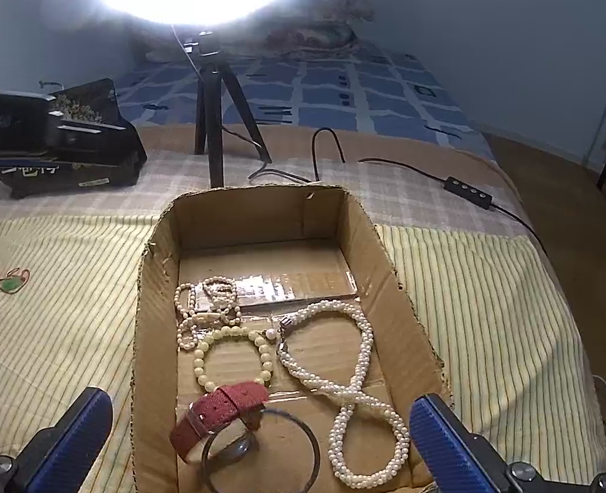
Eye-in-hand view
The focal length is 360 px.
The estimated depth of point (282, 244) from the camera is 35 cm.
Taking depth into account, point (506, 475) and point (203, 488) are 19 cm apart.
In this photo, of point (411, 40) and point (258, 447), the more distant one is point (411, 40).
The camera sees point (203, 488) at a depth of 18 cm.
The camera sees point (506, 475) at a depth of 6 cm.
